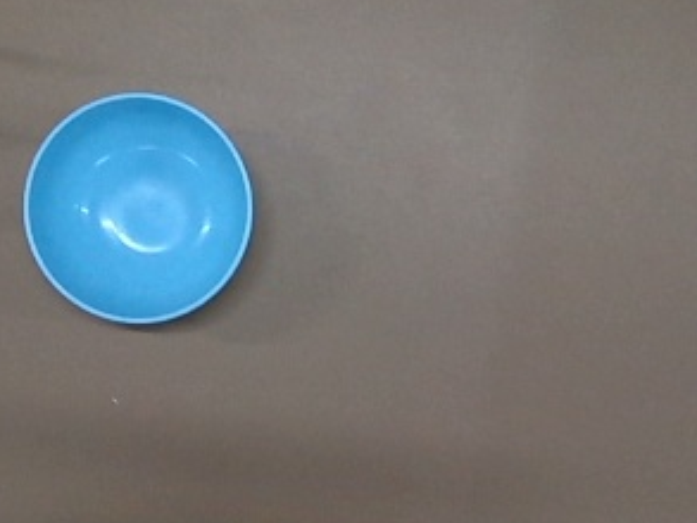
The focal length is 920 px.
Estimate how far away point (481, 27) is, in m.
0.577
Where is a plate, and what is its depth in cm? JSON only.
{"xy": [141, 198], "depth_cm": 57.4}
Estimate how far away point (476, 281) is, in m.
0.587
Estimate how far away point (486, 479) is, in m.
0.594
